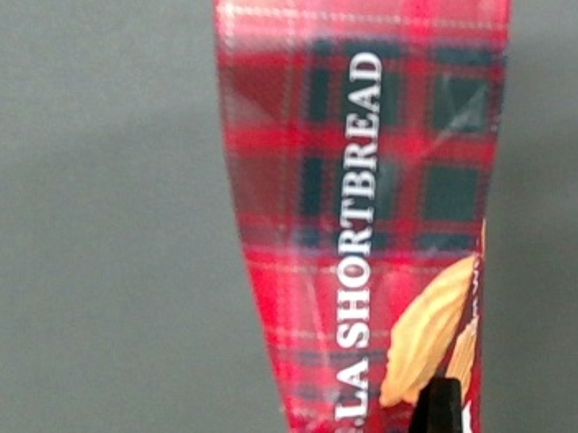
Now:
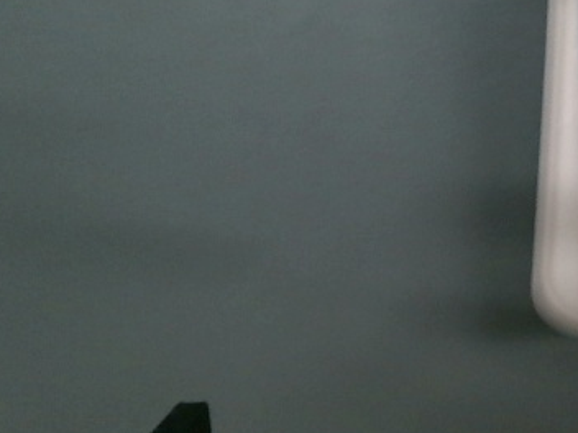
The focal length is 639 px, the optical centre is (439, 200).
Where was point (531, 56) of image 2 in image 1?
out of view
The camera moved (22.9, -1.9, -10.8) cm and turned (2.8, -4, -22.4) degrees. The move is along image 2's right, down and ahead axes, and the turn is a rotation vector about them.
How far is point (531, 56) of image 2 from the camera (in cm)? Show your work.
In image 1: out of view, so can't triangulate
Estimated depth ≈ 39.2 cm
